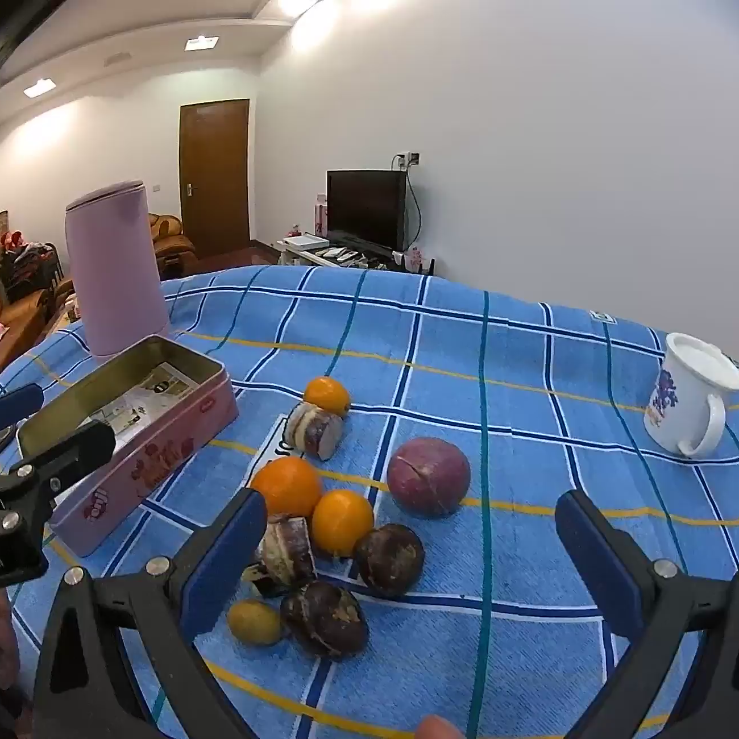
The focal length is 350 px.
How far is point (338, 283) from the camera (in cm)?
41.6
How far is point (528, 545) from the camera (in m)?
0.198
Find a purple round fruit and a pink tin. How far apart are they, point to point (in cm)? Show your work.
Purple round fruit: pixel (429, 473), depth ≈ 19.3 cm
Pink tin: pixel (136, 470), depth ≈ 18.6 cm
Gap across the image ≈ 20.5 cm
Depth gap = 19.3 - 18.6 = 0.7 cm
Straight-line distance = √(gap across the image² + depth gap²) = √(20.5² + 0.7²) = 20.5 cm
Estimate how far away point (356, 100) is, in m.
1.683
